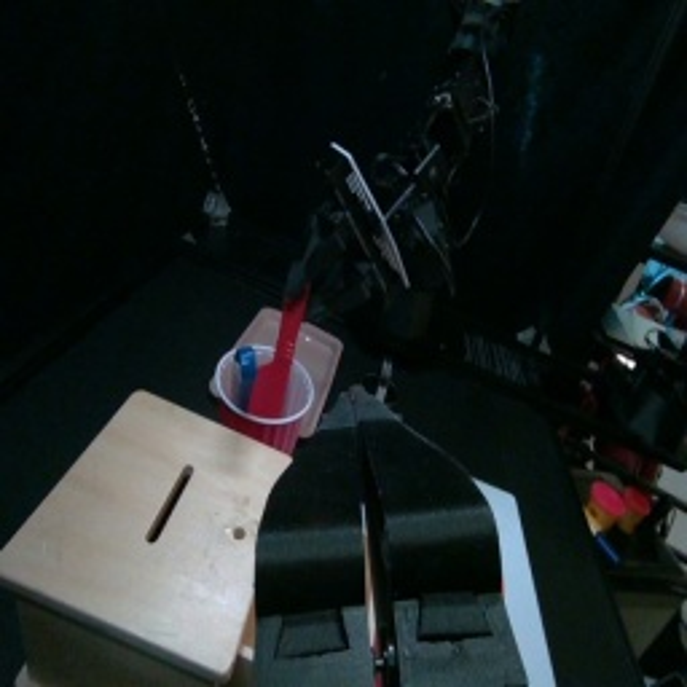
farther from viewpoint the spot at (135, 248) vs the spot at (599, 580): the spot at (135, 248)
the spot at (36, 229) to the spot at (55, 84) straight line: 0.13 m
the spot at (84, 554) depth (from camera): 0.26 m
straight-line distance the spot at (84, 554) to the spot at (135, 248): 0.51 m
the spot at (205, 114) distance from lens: 0.78 m
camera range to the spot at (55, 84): 0.48 m
